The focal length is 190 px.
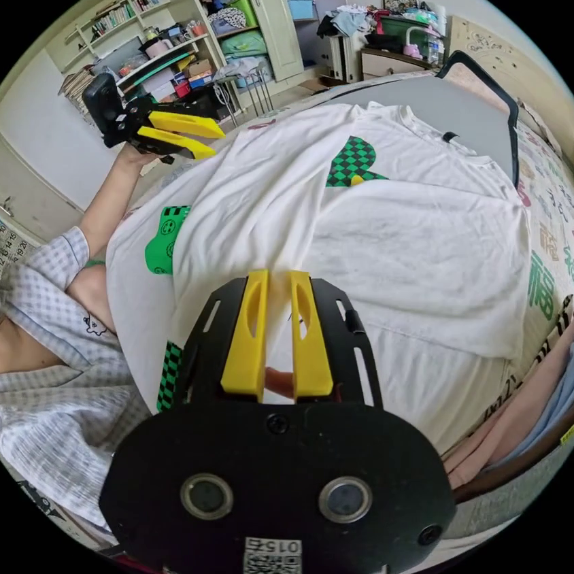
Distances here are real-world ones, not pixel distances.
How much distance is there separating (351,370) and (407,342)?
4.81 inches

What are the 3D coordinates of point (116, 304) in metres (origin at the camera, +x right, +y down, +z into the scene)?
(-0.277, 0.032, 0.238)

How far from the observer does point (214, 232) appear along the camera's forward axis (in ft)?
0.700

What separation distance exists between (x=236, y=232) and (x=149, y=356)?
188 millimetres

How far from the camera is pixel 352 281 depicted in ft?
0.576

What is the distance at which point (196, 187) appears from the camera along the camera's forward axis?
0.273 meters

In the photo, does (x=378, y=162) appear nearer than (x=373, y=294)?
No

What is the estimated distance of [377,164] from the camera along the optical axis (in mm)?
222

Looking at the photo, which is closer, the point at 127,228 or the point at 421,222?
the point at 421,222

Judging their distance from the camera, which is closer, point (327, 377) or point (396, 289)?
point (327, 377)

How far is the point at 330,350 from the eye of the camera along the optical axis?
73 mm

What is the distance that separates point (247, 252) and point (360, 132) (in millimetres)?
291

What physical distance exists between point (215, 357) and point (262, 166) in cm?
28.3

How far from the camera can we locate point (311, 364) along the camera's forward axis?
0.068 meters

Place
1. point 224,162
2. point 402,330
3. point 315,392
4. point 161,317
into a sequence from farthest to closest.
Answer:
point 224,162, point 161,317, point 402,330, point 315,392

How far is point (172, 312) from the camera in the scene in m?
0.207

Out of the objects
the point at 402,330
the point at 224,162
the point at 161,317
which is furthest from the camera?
the point at 224,162

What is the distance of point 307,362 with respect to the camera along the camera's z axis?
0.069 metres

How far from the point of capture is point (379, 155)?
8.96 inches

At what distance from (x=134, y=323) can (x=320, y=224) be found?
277 mm

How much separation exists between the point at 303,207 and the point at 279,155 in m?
0.138

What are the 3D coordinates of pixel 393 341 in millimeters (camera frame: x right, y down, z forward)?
(96, 49, 154)

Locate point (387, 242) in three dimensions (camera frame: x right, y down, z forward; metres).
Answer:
(0.104, -0.045, 0.180)
